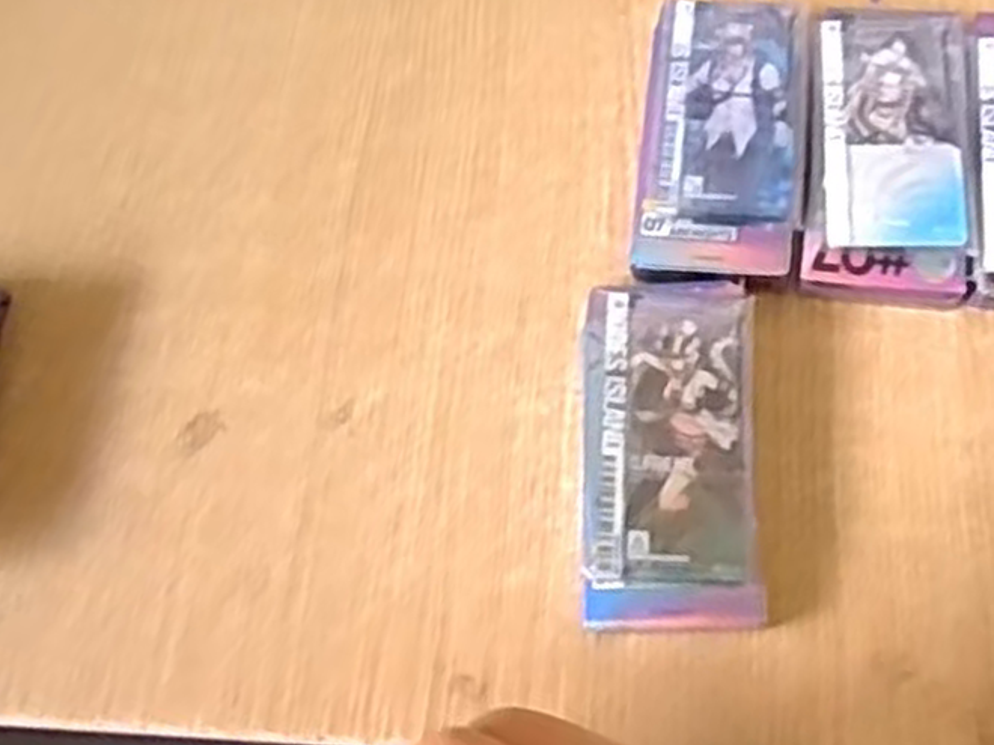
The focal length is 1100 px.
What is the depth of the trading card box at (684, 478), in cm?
39.4
